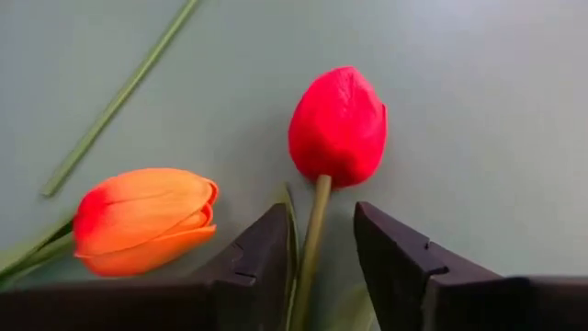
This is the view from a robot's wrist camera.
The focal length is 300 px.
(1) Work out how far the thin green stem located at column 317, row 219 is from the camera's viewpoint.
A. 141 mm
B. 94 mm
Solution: B
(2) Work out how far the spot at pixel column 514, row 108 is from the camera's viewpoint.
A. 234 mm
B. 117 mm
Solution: B
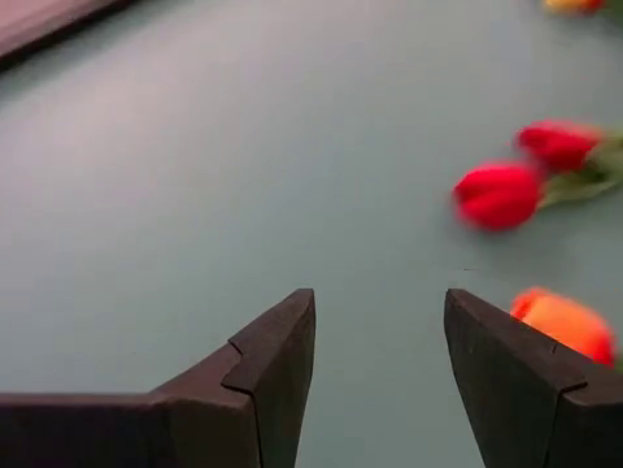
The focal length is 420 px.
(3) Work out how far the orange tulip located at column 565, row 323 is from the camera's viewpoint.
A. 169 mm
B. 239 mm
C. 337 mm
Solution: A
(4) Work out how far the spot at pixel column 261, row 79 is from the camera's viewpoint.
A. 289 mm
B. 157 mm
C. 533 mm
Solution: A
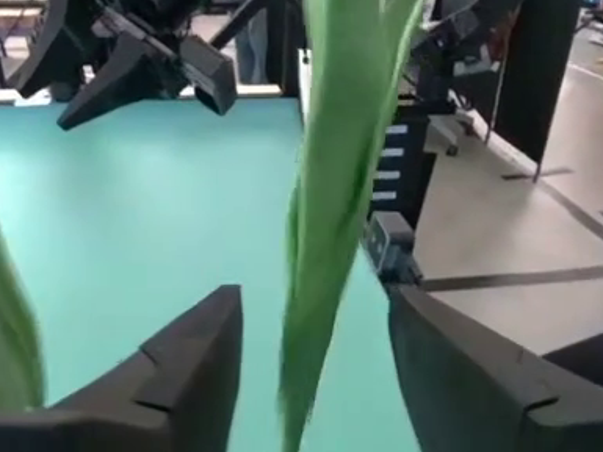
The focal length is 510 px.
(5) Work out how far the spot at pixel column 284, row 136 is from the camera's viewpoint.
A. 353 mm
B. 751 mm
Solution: B
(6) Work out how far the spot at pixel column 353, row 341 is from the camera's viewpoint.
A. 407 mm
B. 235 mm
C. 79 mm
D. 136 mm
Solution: A
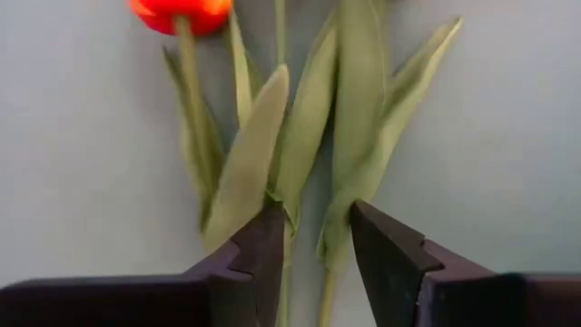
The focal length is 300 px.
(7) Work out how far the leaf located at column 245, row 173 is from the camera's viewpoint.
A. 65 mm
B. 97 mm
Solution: B
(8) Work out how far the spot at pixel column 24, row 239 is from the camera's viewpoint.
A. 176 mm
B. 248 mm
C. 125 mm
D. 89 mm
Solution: C
